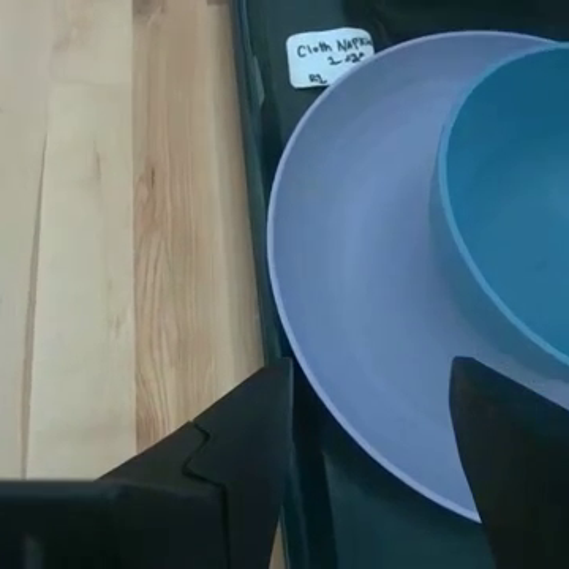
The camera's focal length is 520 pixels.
> What distance is the plate seen at (x=353, y=237) from the camera at? Give it in m. No need to be exact.
about 0.25 m
